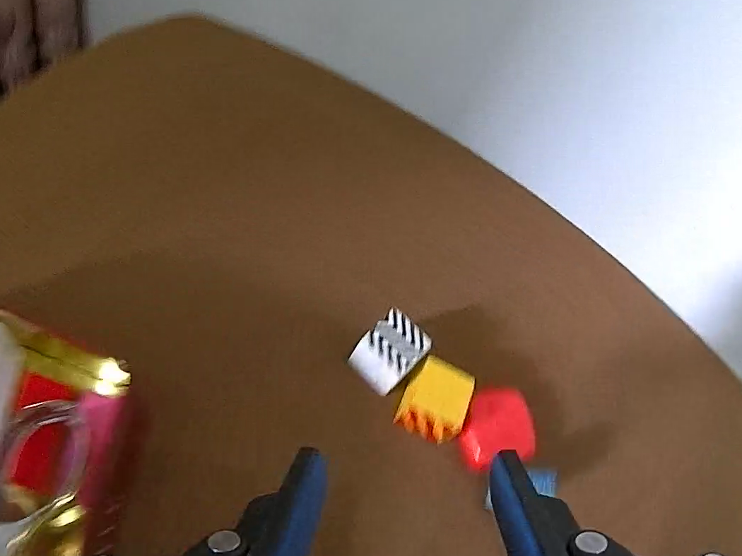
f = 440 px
Imagine sliding the red block @ (498, 422) to where the yellow block @ (435, 400) is: how far left/right, up/down and forward/back does it go, by the camera's axes? Answer: Left by 0.037 m / up by 0.016 m / back by 0.020 m
Does the yellow block @ (435, 400) come in narrower than 0.079 m? Answer yes or no. Answer: Yes
